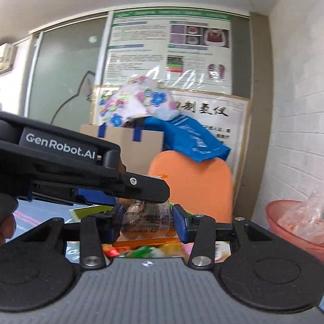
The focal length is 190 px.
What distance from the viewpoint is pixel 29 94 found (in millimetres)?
1175

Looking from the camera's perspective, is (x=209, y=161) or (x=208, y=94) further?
(x=208, y=94)

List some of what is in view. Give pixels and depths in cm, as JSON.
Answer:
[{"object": "pink basin", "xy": [302, 231], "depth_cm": 26.3}]

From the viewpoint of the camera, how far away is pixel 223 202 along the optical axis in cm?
66.3

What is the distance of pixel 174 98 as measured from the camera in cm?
98.4

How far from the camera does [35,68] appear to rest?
1.133 metres

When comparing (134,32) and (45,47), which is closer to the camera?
(134,32)

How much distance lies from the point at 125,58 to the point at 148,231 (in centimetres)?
111.2

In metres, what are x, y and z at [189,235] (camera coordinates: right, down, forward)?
(0.015, 0.039, 0.093)

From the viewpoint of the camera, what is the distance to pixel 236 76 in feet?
2.924

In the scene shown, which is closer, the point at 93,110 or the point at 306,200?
the point at 306,200

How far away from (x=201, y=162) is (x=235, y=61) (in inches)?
25.60

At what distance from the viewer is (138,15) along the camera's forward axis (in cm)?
91.3

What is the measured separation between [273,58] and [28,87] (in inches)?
70.84

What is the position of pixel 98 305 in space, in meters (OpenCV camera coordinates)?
(-0.016, 0.037, 0.036)

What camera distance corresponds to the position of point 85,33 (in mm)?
1012

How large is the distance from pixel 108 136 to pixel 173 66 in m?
0.539

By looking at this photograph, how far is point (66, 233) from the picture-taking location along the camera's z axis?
7.6 centimetres
